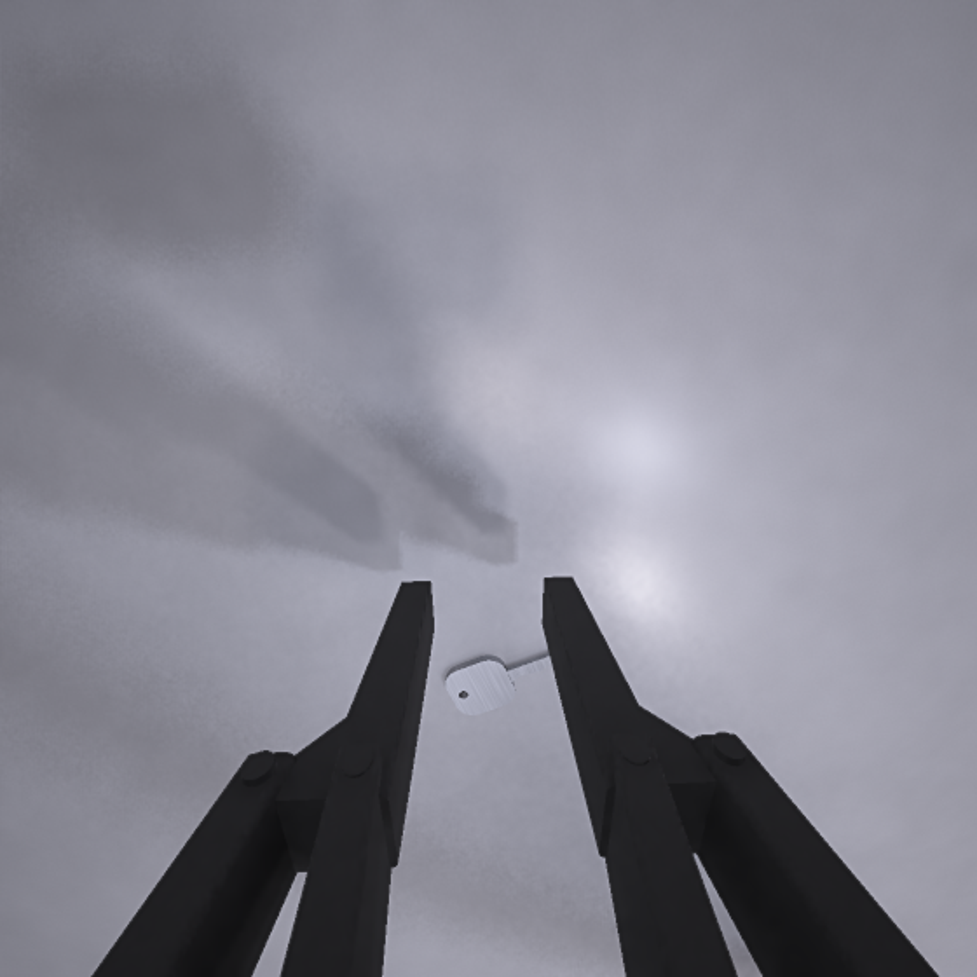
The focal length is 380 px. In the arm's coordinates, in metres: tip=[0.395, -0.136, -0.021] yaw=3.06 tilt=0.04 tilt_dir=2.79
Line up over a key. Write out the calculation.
Key: pixel (487, 683)
Spot straight below the gripper: (483, 560)
Offset right in the picture ≈ 0.000 m
Offset up in the picture ≈ -0.055 m
Picture right, in the arm's axes = (cos(yaw), sin(yaw)) = (cos(3.06), sin(3.06)) = (-0.997, 0.082)
Picture up, in the arm's axes = (-sin(yaw), cos(yaw)) = (-0.082, -0.997)
Move = offset right × picture right + offset up × picture up = 0.000 × (-0.997, 0.082) + (-0.055) × (-0.082, -0.997) = (0.005, 0.055) m
New position = tip + move = (0.395, -0.136) + (0.005, 0.055) = (0.400, -0.081) m
Distance to move = √(0.005² + 0.055²) = 0.055 m
Lined up before the move (within 0.02 m)? 0.055 ≥ 0.02, so no
